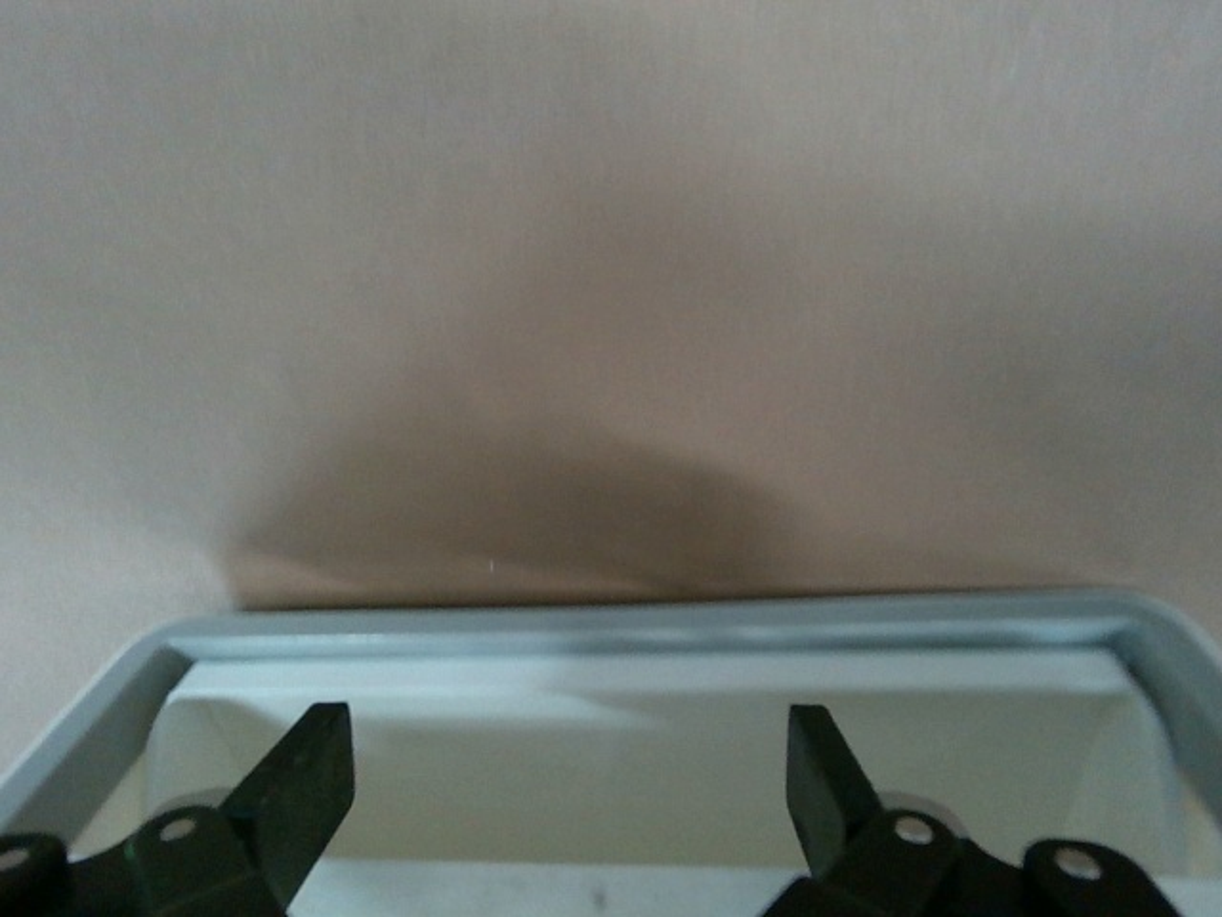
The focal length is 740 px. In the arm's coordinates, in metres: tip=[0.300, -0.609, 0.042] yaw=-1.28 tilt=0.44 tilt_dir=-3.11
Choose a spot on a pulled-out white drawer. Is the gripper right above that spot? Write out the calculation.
Pulled-out white drawer: at (648, 629)
Going straight down, the gripper lands at: (570, 746)
Gap right in the image ≈ 0.014 m
Gap up in the image ≈ 0.002 m
Image right, in the arm's axes = (cos(yaw), sin(yaw)) = (cos(-1.28), sin(-1.28)) = (0.287, -0.958)
Image up, in the arm's axes = (-sin(yaw), cos(yaw)) = (0.958, 0.287)
Move = gap right × image right + gap up × image up = 0.014 × (0.287, -0.958) + 0.002 × (0.958, 0.287) = (0.006, -0.013) m
New position = tip + move = (0.300, -0.609) + (0.006, -0.013) = (0.306, -0.622) m
Length of the move = √(0.006² + (-0.013)²) = 0.014 m
Lined up (within 0.02 m)? 0.014 < 0.02, so yes
